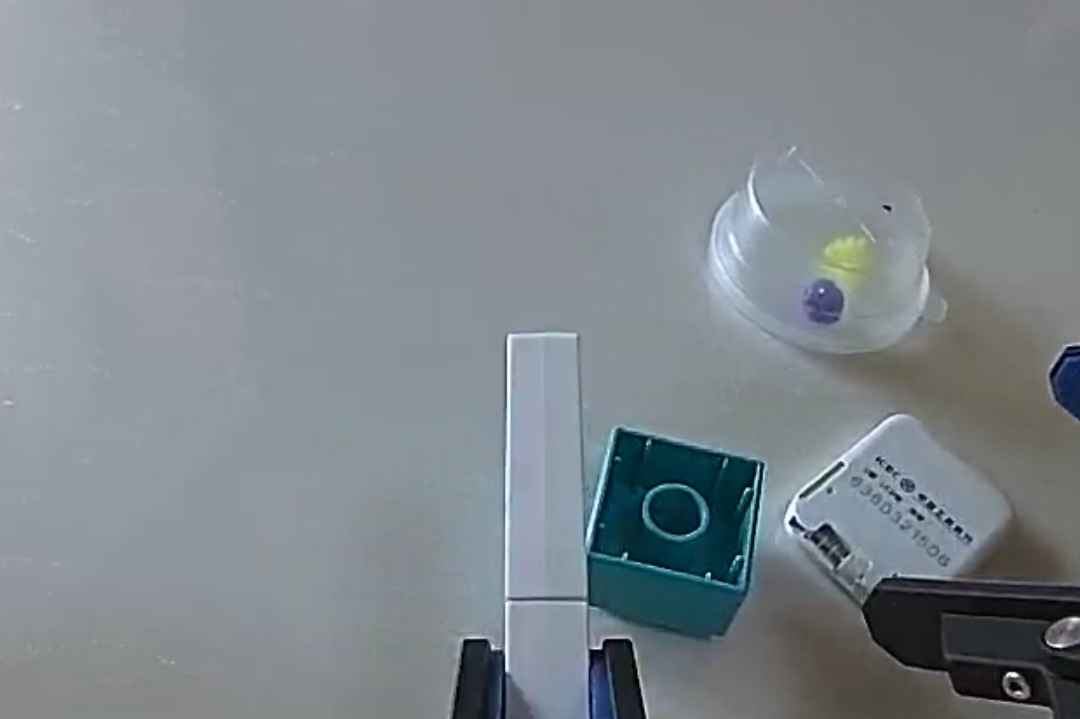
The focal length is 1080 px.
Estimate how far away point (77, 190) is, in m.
0.277
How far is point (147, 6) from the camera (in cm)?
33.6
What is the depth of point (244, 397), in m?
0.240
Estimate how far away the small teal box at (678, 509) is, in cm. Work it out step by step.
Actual span ≈ 3.7 cm
Opposite edges: (650, 624), (694, 447)
Apparent span = √((694 - 650)² + (624 - 447)²) = 182 px
Depth = focal length · actual span / apparent span = 1080 · 3.7 / 182 = 22.0 cm
